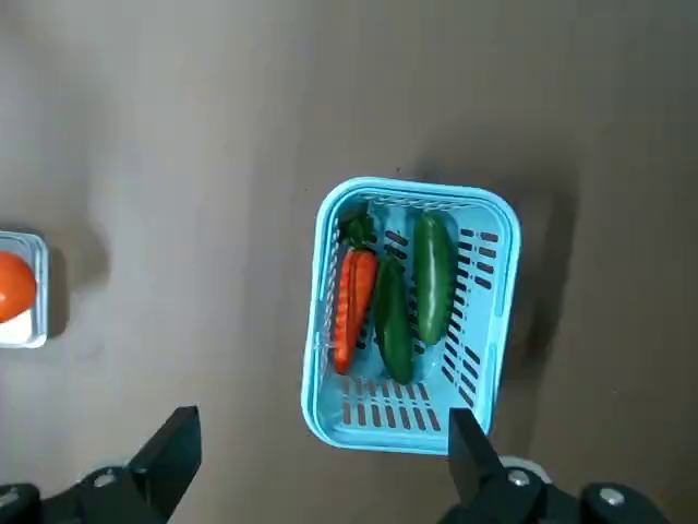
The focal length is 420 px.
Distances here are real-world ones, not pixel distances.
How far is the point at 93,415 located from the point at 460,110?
2.108 feet

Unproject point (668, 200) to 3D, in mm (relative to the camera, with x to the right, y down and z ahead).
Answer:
(430, -86, 567)

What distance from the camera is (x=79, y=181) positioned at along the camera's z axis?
533 millimetres

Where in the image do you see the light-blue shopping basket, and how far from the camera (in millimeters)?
[322,316], 427 millimeters

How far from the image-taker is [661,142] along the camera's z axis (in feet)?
1.821

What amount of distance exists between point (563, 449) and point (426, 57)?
57.9 centimetres

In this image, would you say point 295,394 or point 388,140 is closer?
point 388,140

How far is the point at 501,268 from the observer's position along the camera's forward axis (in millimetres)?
429

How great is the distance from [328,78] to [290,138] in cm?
8.8

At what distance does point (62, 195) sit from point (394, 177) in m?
0.425

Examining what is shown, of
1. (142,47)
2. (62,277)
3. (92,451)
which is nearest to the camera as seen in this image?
(142,47)

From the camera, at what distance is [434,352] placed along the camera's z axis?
1.886 ft

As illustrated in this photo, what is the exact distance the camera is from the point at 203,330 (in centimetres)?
56.7

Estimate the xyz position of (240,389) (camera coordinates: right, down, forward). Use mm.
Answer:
(-152, 173, 581)

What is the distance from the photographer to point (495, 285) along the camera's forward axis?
0.435 metres

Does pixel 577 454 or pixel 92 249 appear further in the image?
pixel 577 454

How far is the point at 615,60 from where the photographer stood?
53.8 cm

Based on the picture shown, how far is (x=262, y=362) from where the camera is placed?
57.7 cm
